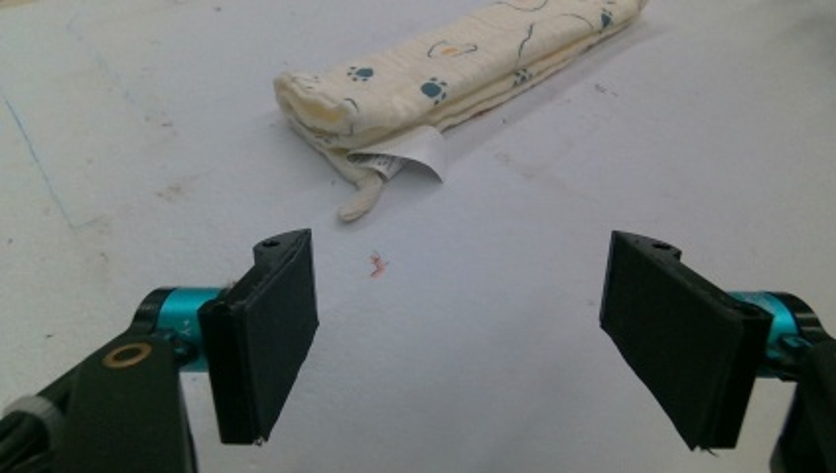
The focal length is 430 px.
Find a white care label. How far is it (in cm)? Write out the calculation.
Position in the image: (417, 144)
Edges: (354, 150), (444, 153)
Span in pixels = sqrt((444 - 354)^2 + (153 - 150)^2) = 90 px
Physical span ≈ 4.6 cm
Distance from the camera = focal length * physical span / span in pixels = 430 * 4.6 / 90 = 22.0 cm
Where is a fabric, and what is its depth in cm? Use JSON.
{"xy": [454, 71], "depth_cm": 22.6}
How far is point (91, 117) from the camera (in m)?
0.237
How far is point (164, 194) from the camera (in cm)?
20.2
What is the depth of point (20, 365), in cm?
14.8
